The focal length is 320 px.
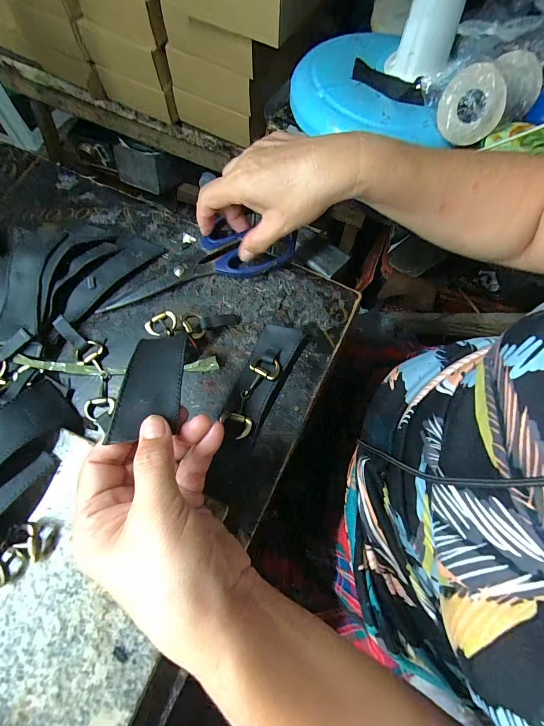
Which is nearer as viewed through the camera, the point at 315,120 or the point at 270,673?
the point at 270,673

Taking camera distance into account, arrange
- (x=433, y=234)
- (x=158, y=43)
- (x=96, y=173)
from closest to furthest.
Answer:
1. (x=433, y=234)
2. (x=158, y=43)
3. (x=96, y=173)

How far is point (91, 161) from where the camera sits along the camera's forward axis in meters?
1.12

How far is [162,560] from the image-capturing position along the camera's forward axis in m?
0.14

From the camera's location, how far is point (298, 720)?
151mm

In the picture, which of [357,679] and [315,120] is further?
[315,120]

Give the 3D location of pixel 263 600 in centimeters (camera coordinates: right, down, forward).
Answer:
(-0.4, 12.4, 16.9)

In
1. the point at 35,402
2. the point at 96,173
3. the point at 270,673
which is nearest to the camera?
the point at 270,673

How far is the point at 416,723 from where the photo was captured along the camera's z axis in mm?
174

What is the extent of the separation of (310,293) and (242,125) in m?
0.65

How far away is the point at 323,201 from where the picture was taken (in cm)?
25.2

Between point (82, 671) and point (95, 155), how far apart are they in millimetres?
1340

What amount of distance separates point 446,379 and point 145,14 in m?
0.87

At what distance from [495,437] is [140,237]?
0.35 m

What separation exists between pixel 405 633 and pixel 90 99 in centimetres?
128.7

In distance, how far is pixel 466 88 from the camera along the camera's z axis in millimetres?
433

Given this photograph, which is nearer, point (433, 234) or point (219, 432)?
point (219, 432)

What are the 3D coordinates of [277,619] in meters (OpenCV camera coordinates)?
(0.003, 0.133, 0.168)

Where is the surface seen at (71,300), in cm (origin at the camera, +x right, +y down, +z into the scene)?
(-18.2, -5.7, 29.3)

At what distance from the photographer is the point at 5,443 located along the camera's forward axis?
0.720 ft

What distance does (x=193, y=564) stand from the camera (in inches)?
5.82

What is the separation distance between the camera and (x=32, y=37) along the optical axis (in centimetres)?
79.7

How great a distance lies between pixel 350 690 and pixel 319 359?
208 millimetres
